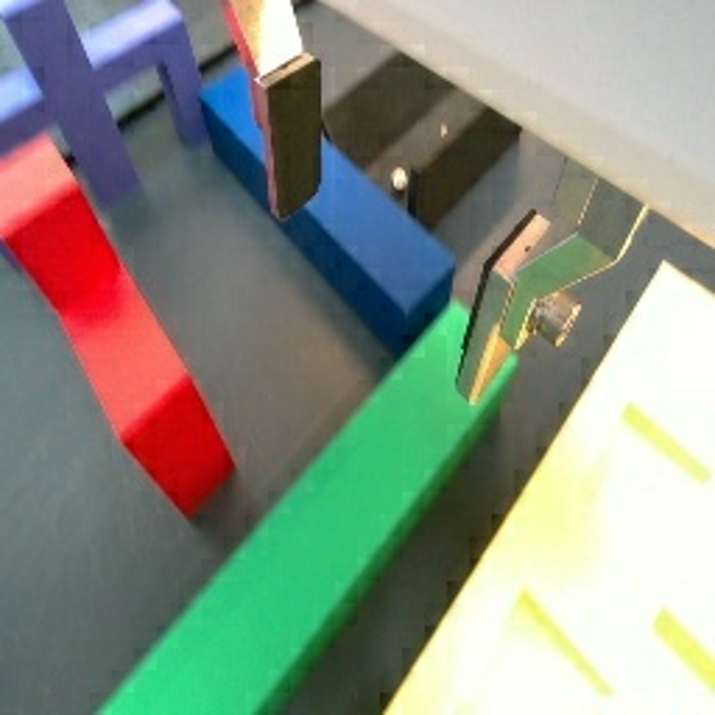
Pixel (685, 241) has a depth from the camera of 268 mm.
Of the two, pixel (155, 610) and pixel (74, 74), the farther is pixel (74, 74).
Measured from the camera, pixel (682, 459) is 162 mm away.
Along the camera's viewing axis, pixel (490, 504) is 206 mm out.
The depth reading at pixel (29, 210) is 159 mm.
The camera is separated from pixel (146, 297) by 271 mm.
